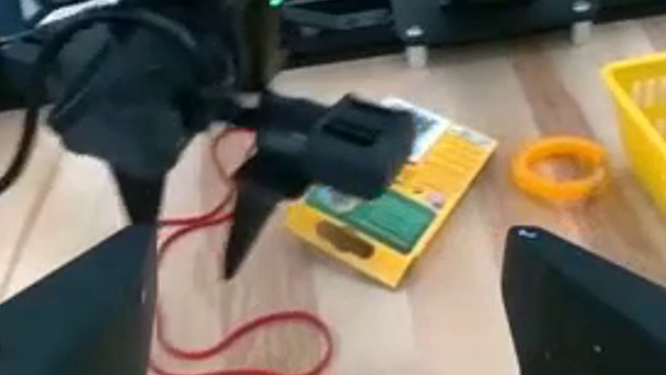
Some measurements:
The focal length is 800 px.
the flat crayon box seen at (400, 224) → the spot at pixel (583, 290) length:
33 centimetres
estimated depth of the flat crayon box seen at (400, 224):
41 centimetres
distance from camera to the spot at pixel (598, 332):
8 centimetres
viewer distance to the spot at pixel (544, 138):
45 centimetres
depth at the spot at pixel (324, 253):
42 centimetres
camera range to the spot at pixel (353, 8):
58 centimetres
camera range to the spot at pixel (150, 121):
27 centimetres
